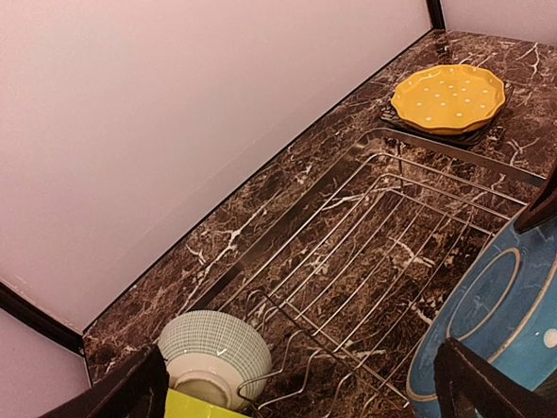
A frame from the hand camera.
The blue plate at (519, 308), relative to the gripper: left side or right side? Right
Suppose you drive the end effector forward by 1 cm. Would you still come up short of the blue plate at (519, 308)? Yes
